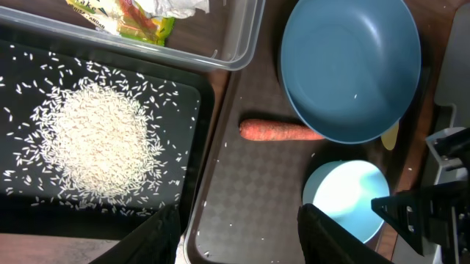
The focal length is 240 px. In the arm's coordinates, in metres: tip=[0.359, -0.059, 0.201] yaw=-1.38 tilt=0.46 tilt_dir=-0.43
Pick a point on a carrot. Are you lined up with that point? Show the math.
Carrot: pixel (258, 130)
Where the gripper would land: (188, 146)
Offset right in the image: about 0.080 m
Offset up in the image: about 0.020 m
Image right, in the arm's axes = (cos(yaw), sin(yaw)) = (cos(-1.38), sin(-1.38)) = (0.190, -0.982)
Image up, in the arm's axes = (-sin(yaw), cos(yaw)) = (0.982, 0.190)
Move = offset right * image right + offset up * image up = 0.080 * (0.190, -0.982) + 0.020 * (0.982, 0.190) = (0.035, -0.075) m
Goal = tip + move = (0.359, -0.059) + (0.035, -0.075) = (0.394, -0.134) m
Length of the move = sqrt(0.035^2 + (-0.075)^2) = 0.083 m
Lined up (within 0.02 m)? 0.083 >= 0.02, so no
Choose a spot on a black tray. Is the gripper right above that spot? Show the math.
Black tray: pixel (48, 219)
Where the gripper would land: (188, 146)
Offset right in the image: about -0.149 m
Offset up in the image: about -0.074 m
Image right, in the arm's axes = (cos(yaw), sin(yaw)) = (cos(-1.38), sin(-1.38)) = (0.190, -0.982)
Image up, in the arm's axes = (-sin(yaw), cos(yaw)) = (0.982, 0.190)
Move = offset right * image right + offset up * image up = -0.149 * (0.190, -0.982) + (-0.074) * (0.982, 0.190) = (-0.101, 0.132) m
Goal = tip + move = (0.359, -0.059) + (-0.101, 0.132) = (0.258, 0.073) m
Length of the move = sqrt((-0.101)^2 + 0.132^2) = 0.166 m
Lined up (within 0.02 m)? 0.166 >= 0.02, so no
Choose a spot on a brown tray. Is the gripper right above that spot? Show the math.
Brown tray: pixel (242, 227)
Where the gripper would land: (188, 146)
Offset right in the image: about 0.072 m
Offset up in the image: about -0.115 m
Image right, in the arm's axes = (cos(yaw), sin(yaw)) = (cos(-1.38), sin(-1.38)) = (0.190, -0.982)
Image up, in the arm's axes = (-sin(yaw), cos(yaw)) = (0.982, 0.190)
Move = offset right * image right + offset up * image up = 0.072 * (0.190, -0.982) + (-0.115) * (0.982, 0.190) = (-0.099, -0.093) m
Goal = tip + move = (0.359, -0.059) + (-0.099, -0.093) = (0.260, -0.152) m
Length of the move = sqrt((-0.099)^2 + (-0.093)^2) = 0.136 m
Lined up (within 0.02 m)? 0.136 >= 0.02, so no
